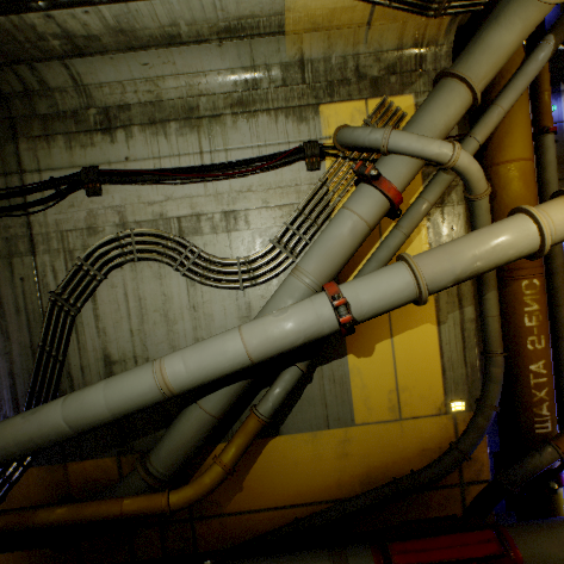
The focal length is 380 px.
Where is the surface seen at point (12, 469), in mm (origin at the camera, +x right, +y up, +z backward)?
(-3734, -2620, -5257)

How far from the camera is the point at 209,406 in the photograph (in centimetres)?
458

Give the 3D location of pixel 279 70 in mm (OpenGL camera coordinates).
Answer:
(-15, 2806, -5412)

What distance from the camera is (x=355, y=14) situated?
15.9 feet

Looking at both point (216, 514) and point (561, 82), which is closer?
point (216, 514)

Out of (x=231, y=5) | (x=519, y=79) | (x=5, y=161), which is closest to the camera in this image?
(x=231, y=5)

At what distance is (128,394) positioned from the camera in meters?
4.12

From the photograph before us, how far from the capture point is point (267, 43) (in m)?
5.16

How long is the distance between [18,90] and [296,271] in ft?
14.4

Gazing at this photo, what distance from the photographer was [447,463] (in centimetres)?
491

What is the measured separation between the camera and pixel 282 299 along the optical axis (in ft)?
15.2

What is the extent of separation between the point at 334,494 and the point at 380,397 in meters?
1.55

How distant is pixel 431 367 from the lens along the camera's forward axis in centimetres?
526

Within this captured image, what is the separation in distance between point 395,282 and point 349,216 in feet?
3.38

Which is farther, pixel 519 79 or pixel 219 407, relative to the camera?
pixel 519 79

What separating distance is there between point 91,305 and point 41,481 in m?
2.60

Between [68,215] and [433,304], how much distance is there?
520cm

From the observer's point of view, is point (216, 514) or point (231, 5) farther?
point (216, 514)

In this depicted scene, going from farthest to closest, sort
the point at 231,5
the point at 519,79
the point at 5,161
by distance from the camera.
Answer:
the point at 5,161 → the point at 519,79 → the point at 231,5

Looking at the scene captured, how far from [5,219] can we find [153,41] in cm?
308

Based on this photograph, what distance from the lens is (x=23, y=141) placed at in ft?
18.1

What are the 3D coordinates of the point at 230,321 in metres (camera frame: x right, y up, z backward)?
(-0.71, -0.57, -5.35)

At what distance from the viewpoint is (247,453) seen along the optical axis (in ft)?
17.3
